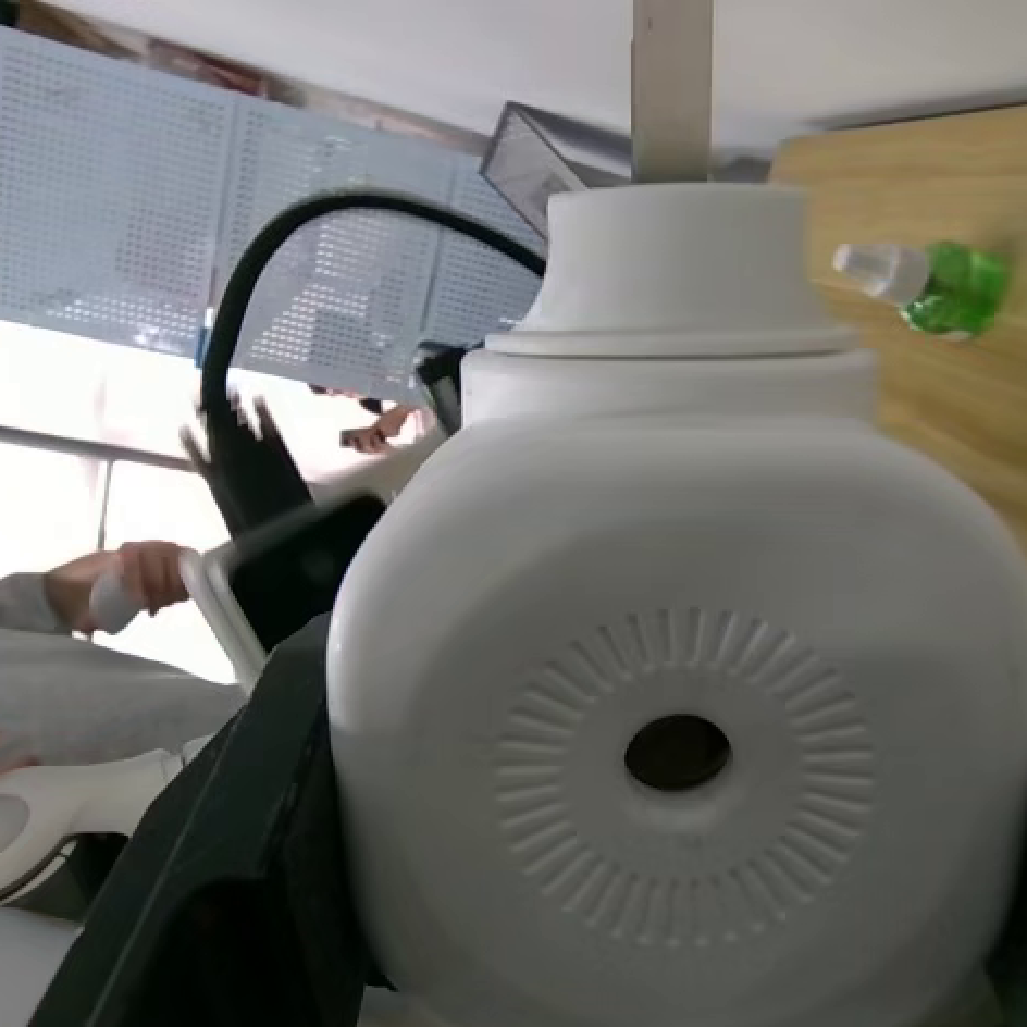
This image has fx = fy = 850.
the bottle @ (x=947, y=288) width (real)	3.7 cm
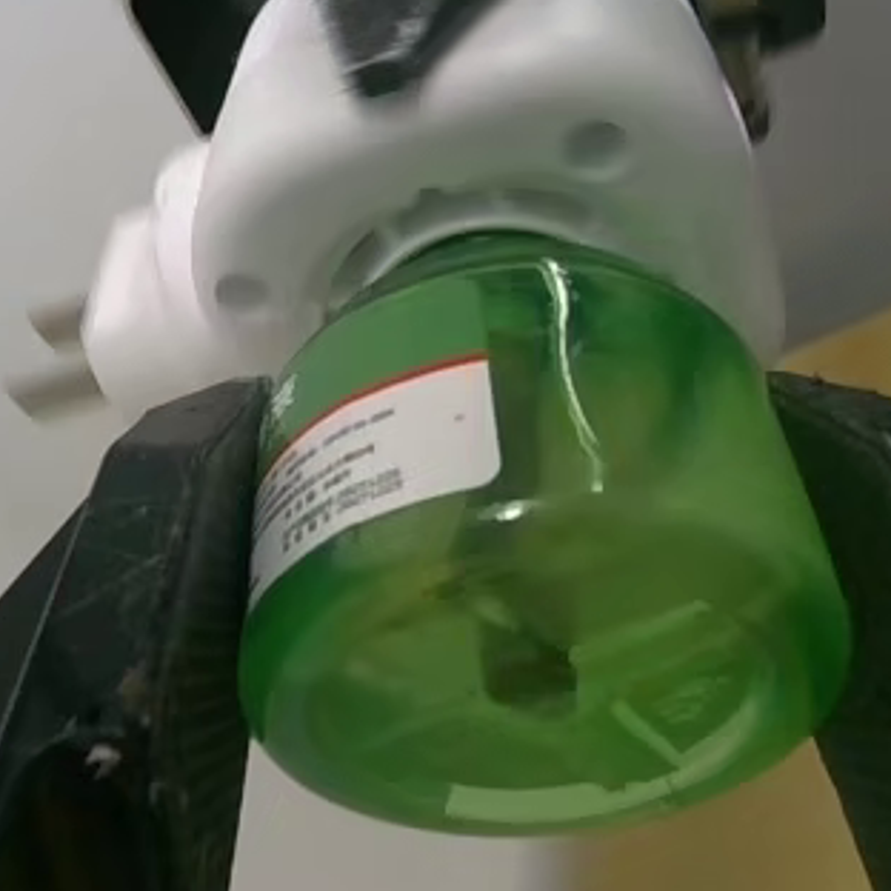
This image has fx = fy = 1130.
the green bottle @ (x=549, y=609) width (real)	3.7 cm
